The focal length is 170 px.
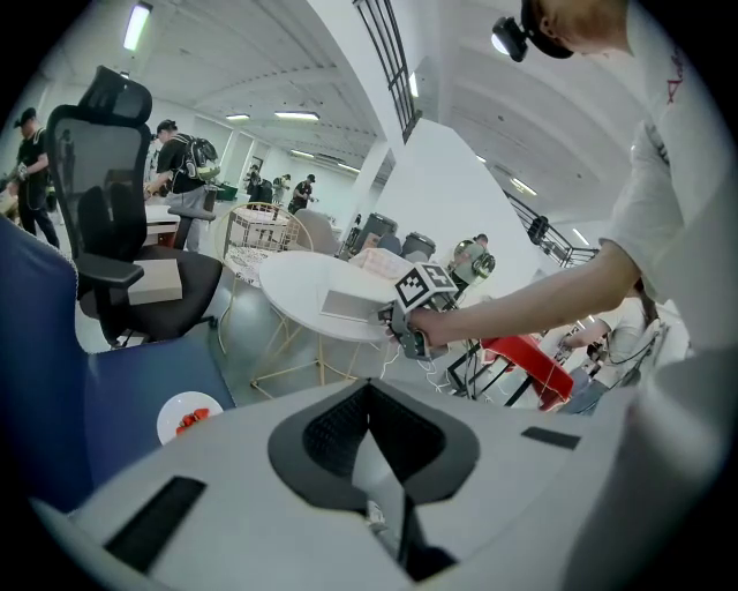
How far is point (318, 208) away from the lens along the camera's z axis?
571.0 cm

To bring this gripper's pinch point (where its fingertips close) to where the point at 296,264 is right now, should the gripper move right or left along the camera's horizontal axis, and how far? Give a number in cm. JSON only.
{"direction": "left", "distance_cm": 24.3}

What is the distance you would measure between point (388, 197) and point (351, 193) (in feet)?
3.353

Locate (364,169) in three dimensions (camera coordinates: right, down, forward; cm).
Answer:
(-6.6, -233.7, 279.8)

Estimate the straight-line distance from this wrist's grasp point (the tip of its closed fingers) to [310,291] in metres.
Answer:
0.377

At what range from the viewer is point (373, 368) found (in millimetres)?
1225

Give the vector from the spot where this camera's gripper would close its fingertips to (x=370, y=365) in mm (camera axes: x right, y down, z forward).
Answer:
(8, 467, 1136)

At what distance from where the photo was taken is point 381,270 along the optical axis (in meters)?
1.506

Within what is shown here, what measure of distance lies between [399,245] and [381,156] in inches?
67.73

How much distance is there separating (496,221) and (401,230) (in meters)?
2.088

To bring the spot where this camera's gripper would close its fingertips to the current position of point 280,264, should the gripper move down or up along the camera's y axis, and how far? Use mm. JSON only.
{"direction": "up", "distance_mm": 147}

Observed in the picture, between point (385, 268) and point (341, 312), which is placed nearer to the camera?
point (341, 312)

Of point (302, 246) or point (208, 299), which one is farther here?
point (302, 246)

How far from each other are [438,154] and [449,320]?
14.324ft

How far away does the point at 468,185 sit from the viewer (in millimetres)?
3017

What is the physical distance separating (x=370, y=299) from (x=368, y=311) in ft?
0.109

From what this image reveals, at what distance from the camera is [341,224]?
320.4cm

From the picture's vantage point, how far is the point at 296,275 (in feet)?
1.590

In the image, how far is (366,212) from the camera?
5565 millimetres

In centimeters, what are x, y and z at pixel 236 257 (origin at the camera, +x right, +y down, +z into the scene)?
(-63.2, -18.1, 71.2)

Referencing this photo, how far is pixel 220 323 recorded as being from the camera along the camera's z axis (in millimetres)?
913

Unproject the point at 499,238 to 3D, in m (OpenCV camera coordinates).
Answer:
(2.832, -1.239, 3.138)

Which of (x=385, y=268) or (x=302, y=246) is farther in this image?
(x=385, y=268)

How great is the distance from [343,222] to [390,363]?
108.88 inches

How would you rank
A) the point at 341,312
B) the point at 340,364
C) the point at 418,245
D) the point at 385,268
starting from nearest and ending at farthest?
1. the point at 341,312
2. the point at 340,364
3. the point at 385,268
4. the point at 418,245

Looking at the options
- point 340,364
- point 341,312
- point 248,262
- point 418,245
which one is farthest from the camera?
point 418,245

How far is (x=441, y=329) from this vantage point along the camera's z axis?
11.07 inches
